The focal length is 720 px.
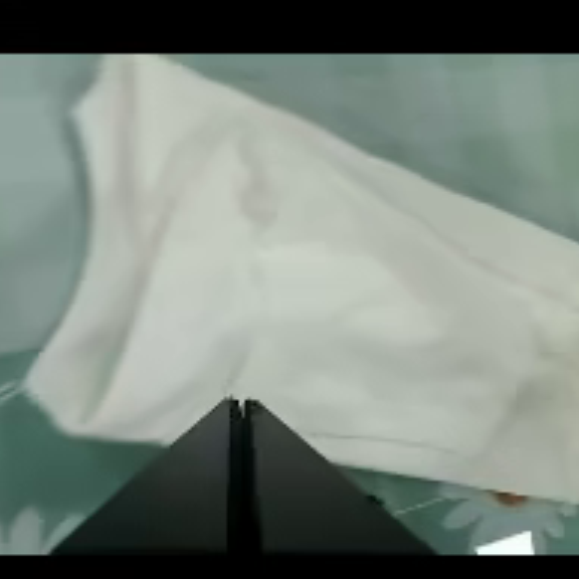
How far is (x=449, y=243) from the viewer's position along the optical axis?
17.15 inches

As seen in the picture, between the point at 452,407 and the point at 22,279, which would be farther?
the point at 452,407

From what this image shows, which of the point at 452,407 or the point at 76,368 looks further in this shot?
the point at 452,407

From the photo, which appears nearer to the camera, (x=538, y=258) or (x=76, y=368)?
(x=76, y=368)

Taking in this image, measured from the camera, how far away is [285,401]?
1.263ft

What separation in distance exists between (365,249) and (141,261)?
5.11 inches

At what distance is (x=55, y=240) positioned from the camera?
33.1cm

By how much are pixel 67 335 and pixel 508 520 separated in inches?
11.77

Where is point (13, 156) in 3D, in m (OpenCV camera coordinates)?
(-0.125, -0.061, 0.323)

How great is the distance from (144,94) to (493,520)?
12.86 inches

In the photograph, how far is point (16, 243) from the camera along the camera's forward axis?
32.3 centimetres

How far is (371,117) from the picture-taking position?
410 mm

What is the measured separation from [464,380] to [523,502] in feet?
0.31

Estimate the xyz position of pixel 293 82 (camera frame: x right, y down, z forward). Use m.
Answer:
(0.002, -0.111, 0.387)

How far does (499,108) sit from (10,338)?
0.32 metres

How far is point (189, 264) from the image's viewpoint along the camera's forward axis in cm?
36.1

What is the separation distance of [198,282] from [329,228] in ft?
0.27

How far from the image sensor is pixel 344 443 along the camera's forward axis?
0.40m

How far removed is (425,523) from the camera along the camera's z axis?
0.42m

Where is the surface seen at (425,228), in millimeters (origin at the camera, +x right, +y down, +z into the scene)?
(80, -36, 428)

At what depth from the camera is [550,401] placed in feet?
1.55
